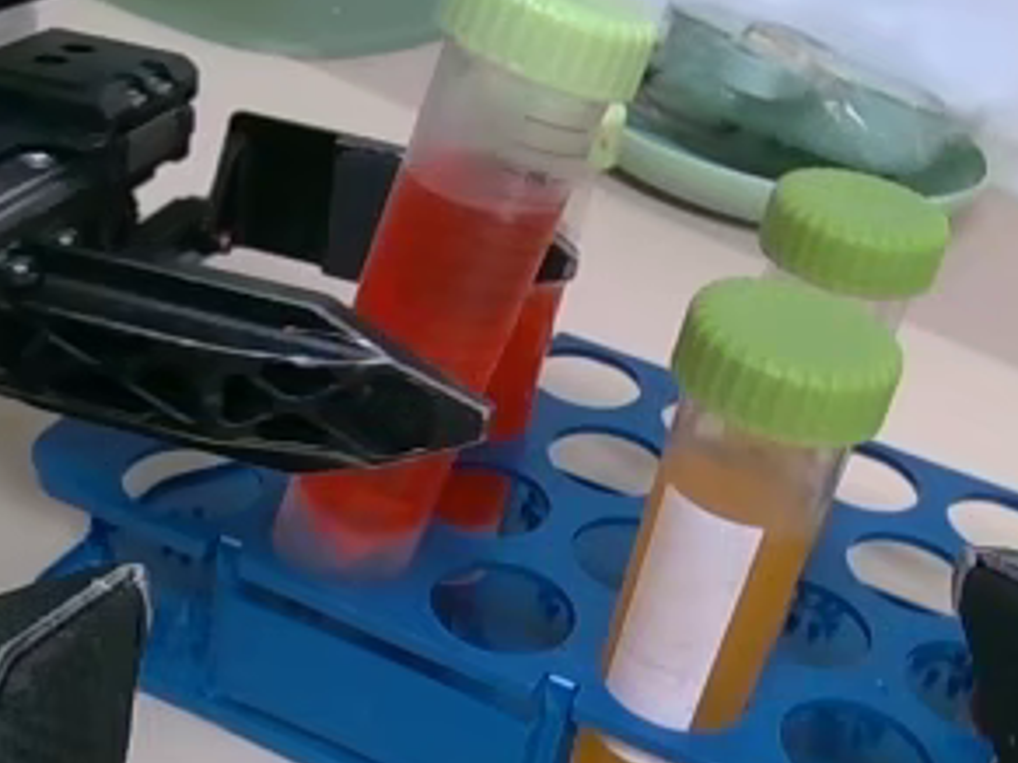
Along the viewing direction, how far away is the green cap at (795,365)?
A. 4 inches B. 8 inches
B.
